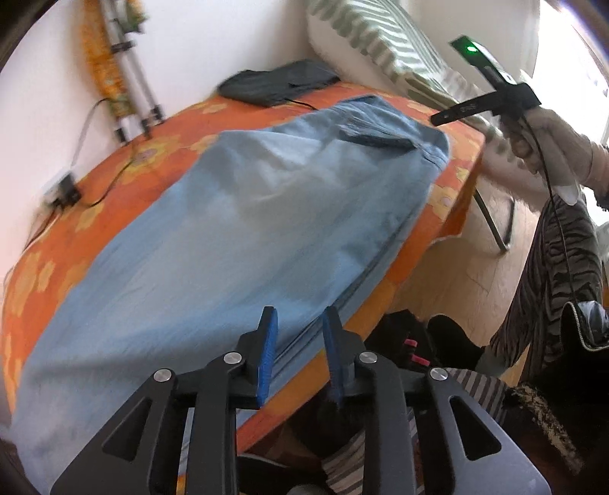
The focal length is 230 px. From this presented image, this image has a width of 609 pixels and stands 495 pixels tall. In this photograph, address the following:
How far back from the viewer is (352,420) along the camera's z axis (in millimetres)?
307

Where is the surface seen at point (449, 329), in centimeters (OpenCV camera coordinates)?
(33.3, 17.1, 42.4)

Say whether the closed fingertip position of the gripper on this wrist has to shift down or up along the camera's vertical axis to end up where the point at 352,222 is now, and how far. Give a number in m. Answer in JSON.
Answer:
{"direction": "up", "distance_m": 0.062}

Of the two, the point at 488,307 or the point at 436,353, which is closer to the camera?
the point at 436,353

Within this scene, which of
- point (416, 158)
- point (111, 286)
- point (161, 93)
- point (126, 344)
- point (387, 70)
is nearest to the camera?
point (126, 344)

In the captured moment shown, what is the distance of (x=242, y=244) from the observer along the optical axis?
206 millimetres

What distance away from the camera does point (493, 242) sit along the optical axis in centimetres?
62.8

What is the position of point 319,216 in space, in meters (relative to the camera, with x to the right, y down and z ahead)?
(0.017, -0.033, 0.206)

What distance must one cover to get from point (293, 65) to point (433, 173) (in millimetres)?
516

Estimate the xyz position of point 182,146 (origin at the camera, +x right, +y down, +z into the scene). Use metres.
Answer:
(-0.210, -0.189, 0.345)

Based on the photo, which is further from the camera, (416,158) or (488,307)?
(488,307)

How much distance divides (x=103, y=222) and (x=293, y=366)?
0.34 meters

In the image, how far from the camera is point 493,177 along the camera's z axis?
1.395ft

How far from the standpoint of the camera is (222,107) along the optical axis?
445mm

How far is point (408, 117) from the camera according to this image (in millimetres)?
307

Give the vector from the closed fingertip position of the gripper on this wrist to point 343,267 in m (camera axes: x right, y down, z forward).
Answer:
(0.033, -0.023, 0.049)

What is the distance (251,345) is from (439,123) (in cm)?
35.1

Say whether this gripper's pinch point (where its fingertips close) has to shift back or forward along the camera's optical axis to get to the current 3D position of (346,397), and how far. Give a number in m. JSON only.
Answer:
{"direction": "back", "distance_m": 0.067}

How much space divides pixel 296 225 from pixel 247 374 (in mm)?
152

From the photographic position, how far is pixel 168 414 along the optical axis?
1.94 inches

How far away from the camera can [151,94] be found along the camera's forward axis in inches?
14.75

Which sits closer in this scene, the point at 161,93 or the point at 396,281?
the point at 396,281

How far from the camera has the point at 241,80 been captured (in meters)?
0.49

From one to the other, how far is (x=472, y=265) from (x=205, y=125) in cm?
81.4

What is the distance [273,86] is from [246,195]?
36.6 centimetres

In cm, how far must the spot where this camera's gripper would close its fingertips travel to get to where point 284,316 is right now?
3.3

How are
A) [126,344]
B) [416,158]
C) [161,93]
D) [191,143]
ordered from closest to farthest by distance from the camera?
[126,344], [416,158], [191,143], [161,93]
